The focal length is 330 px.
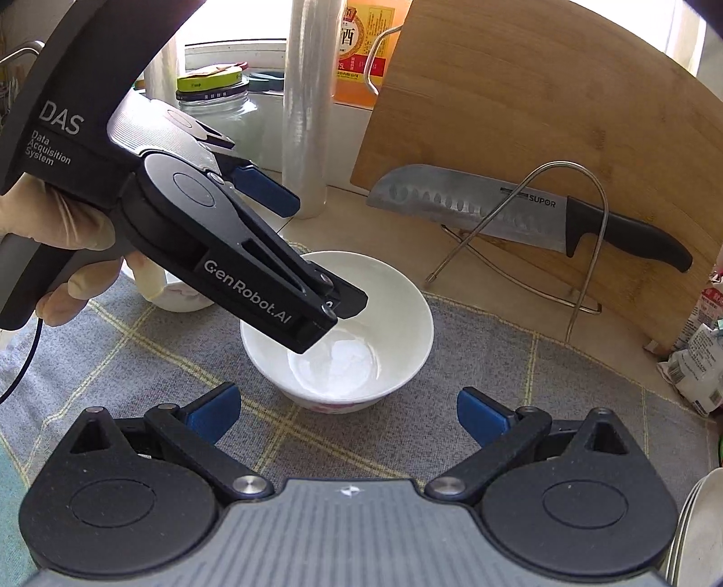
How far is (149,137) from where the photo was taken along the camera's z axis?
0.309 feet

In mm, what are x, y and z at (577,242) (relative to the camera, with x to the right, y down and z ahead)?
(182, -54, 221)

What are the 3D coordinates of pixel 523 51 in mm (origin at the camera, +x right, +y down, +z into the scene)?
(144, -213, 188)

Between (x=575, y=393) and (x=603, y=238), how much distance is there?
0.131 metres

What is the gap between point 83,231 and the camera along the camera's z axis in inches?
3.61

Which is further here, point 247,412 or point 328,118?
point 328,118

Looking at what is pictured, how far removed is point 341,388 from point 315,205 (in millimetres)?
206

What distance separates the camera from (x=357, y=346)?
0.237 m

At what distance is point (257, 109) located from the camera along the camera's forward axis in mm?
316

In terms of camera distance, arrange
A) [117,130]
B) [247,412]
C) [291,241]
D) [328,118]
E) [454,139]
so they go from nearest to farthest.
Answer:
[117,130] < [247,412] < [454,139] < [328,118] < [291,241]

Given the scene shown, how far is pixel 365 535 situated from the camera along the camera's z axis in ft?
0.134

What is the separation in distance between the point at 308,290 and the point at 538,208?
0.672ft

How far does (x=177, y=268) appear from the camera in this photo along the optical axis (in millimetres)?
92

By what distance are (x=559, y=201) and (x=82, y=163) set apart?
0.287 m

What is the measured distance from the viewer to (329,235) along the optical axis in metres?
0.331

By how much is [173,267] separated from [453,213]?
0.233 m

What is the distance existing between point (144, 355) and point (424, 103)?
11.87 inches

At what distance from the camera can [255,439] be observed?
0.628 ft

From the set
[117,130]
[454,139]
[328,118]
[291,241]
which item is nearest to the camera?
[117,130]

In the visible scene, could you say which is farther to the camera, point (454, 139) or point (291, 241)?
point (291, 241)

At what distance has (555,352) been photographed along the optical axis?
0.851 feet

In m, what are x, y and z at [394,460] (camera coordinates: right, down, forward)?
(0.027, 0.093, 0.192)

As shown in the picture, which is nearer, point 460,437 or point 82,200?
point 82,200
